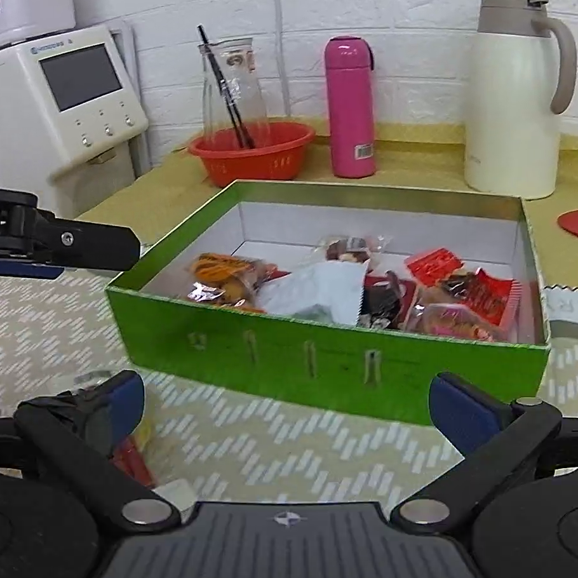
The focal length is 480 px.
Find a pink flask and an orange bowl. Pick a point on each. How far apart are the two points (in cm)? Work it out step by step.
Pink flask: pixel (351, 106), depth ~ 62.2 cm
Orange bowl: pixel (253, 154), depth ~ 60.0 cm
Gap in the image plane ~ 15.1 cm
Depth gap = 62.2 - 60.0 = 2.2 cm
Straight-line distance = sqrt(gap in the image plane**2 + depth gap**2) = sqrt(15.1**2 + 2.2**2) = 15.3 cm
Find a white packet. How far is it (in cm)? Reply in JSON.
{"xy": [319, 290], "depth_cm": 29.6}
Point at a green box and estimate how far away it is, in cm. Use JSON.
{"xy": [326, 354], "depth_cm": 25.9}
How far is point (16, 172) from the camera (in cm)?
72.1
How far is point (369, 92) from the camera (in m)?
0.621
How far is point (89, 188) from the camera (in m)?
0.787
